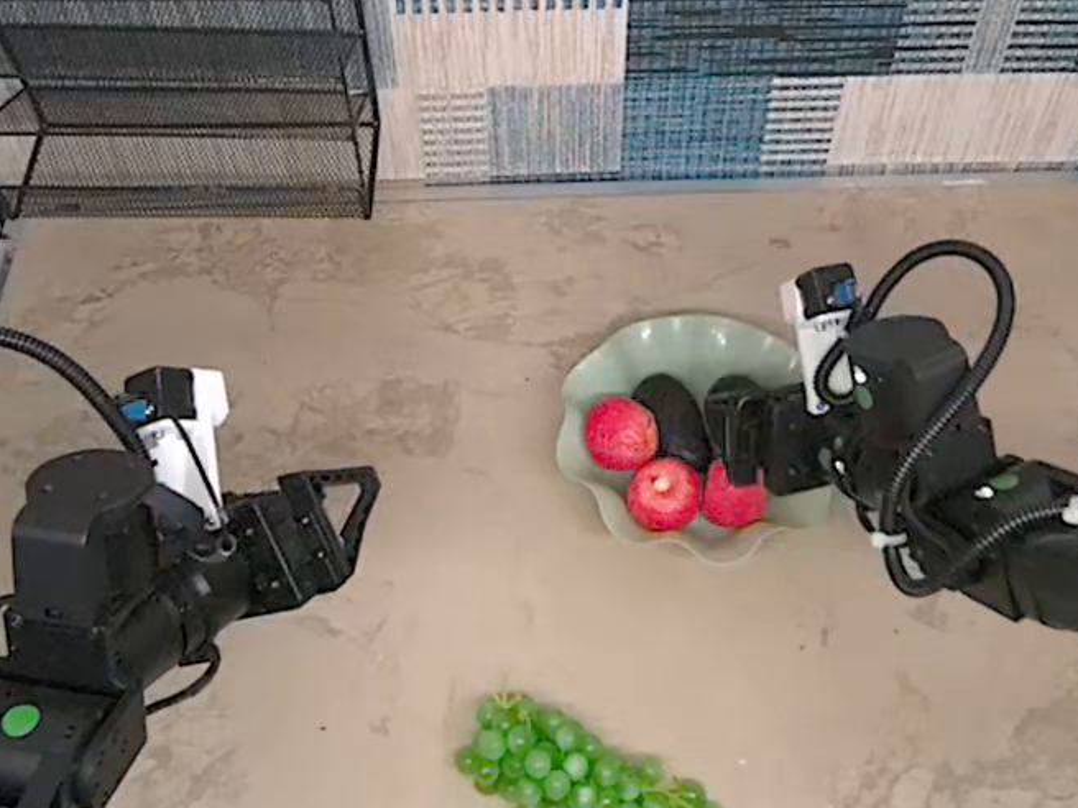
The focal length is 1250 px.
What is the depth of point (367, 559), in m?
0.982
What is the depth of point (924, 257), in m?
0.767
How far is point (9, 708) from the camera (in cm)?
54.2
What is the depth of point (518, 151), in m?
1.244
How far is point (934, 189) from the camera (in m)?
1.254
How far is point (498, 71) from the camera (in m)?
1.170
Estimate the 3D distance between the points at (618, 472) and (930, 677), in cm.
27.5
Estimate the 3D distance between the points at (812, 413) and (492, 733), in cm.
30.3
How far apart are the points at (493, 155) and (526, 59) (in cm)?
11.7
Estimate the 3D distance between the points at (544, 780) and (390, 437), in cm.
33.7
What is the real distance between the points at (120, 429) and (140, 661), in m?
0.120
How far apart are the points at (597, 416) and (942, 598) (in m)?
0.300
